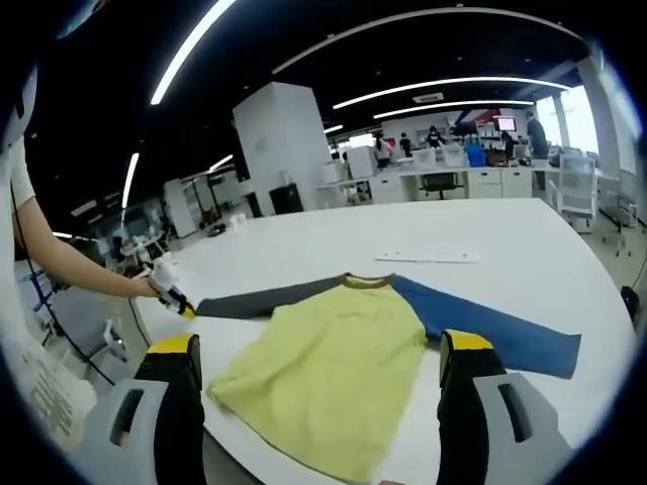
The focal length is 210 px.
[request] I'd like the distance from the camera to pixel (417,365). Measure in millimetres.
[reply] 252
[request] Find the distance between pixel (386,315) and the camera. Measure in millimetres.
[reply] 371
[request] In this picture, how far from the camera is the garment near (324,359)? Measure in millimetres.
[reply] 314
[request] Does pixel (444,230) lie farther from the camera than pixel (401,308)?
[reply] Yes
